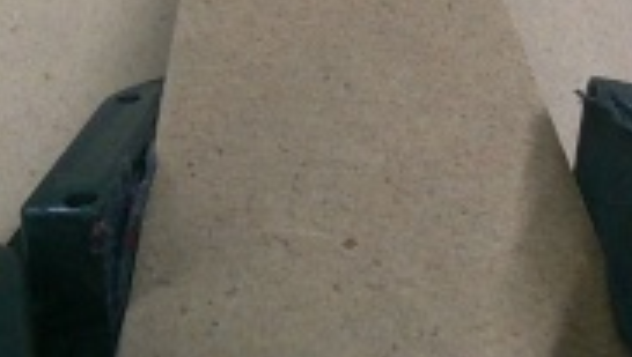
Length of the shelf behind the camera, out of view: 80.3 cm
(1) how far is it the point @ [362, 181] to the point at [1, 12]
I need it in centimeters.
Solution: 7.2 centimeters
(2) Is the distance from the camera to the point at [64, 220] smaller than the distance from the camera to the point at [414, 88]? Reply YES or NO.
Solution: YES
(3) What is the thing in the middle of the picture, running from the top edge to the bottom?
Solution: It is a flat, brown, speckled panel that looks like fibreboard.
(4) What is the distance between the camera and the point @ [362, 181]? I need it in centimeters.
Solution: 8.1 centimeters
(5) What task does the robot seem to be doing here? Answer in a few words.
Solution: Possibly gripping or handling a board
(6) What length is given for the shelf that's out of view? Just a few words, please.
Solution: 80.3 cm
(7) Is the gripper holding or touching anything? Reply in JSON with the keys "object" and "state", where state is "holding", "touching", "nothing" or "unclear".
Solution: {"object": "brown speckled board", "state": "unclear"}
